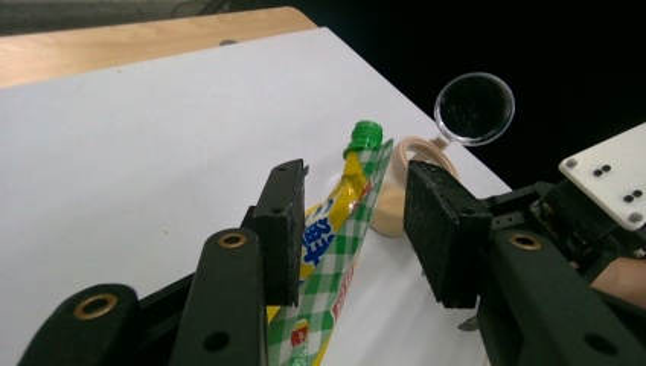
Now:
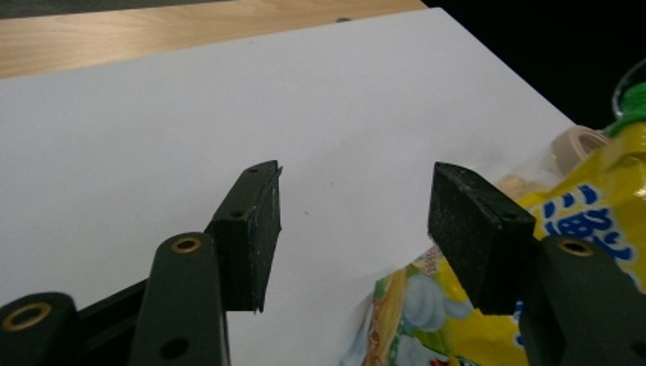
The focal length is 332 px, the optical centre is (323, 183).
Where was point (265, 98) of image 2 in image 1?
[133, 125]
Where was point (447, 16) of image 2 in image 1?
[332, 35]
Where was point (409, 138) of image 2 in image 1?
[280, 152]
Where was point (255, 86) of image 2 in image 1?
[122, 114]
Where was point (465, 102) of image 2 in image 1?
[341, 116]
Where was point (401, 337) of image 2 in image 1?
hidden
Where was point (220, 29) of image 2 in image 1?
[91, 57]
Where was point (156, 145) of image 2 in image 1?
[4, 180]
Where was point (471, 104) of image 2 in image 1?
[347, 117]
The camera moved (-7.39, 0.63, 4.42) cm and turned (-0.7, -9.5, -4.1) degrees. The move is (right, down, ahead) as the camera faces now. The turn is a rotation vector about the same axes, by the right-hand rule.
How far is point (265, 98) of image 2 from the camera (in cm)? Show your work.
Match in image 1: (133, 125)
Lens distortion: small
With the camera's turn undone = (133, 125) rotated by (0.7, 9.5, 4.1) degrees = (204, 115)
Parallax in x = 204 − 265 = -61 px
Pixels from centre = 204 − 323 = -119 px
Depth = (focal length × move right − pixels from centre × move ahead) / parallax = (332 × (-7.39) − (-119) × 4.42) / (-61) = (-2453.48 − (-525.98)) / (-61) = -1927.5 / (-61) = 31.6 cm
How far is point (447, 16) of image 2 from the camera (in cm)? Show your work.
Match in image 1: (332, 35)
Lens distortion: small
With the camera's turn undone = (332, 35) rotated by (0.7, 9.5, 4.1) degrees = (399, 30)
Parallax in x = 399 − 447 = -48 px
Pixels from centre = 399 − 323 = 76 px
Depth = (focal length × move right − pixels from centre × move ahead) / parallax = (332 × (-7.39) − 76 × 4.42) / (-48) = (-2453.48 − 335.92) / (-48) = -2789.4 / (-48) = 58.1 cm
